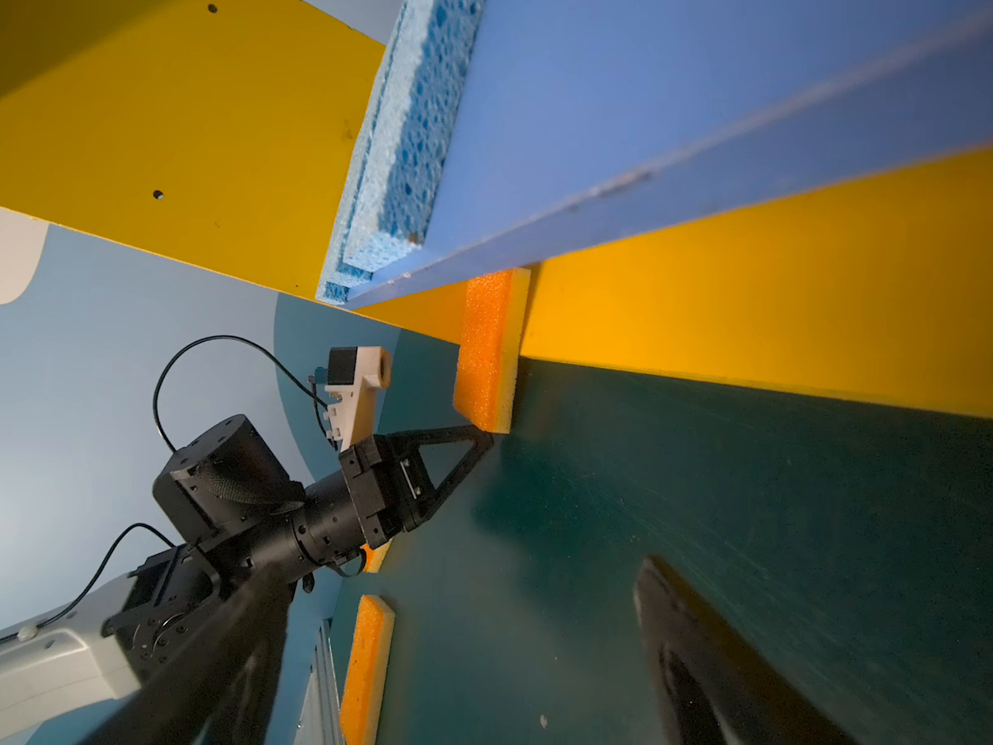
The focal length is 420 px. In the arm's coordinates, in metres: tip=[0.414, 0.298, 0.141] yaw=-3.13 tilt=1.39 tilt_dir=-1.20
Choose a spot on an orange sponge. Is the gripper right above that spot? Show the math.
Orange sponge: at (488, 351)
Where the gripper would land: (783, 623)
Gap right in the image ≈ -0.110 m
Gap up in the image ≈ 0.177 m
Image right, in the arm's axes = (cos(yaw), sin(yaw)) = (cos(-3.13), sin(-3.13)) = (-1.000, -0.012)
Image up, in the arm's axes = (-sin(yaw), cos(yaw)) = (0.012, -1.000)
Move = gap right * image right + gap up * image up = -0.110 * (-1.000, -0.012) + 0.177 * (0.012, -1.000) = (0.112, -0.176) m
Target = tip + move = (0.414, 0.298) + (0.112, -0.176) = (0.526, 0.122) m
Distance to move = sqrt(0.112^2 + (-0.176)^2) = 0.209 m
Lined up (within 0.02 m)? 0.209 >= 0.02, so no
